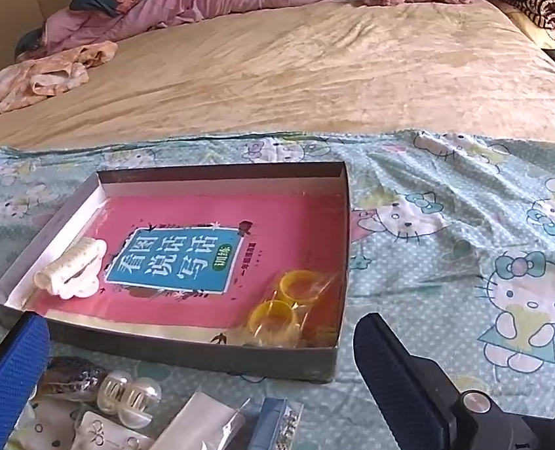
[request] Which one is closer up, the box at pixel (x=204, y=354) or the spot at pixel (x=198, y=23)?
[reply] box at pixel (x=204, y=354)
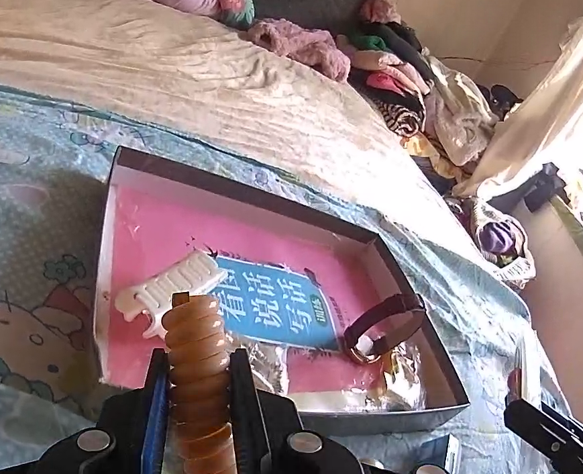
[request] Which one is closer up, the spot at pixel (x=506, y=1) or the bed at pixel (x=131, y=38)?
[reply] bed at pixel (x=131, y=38)
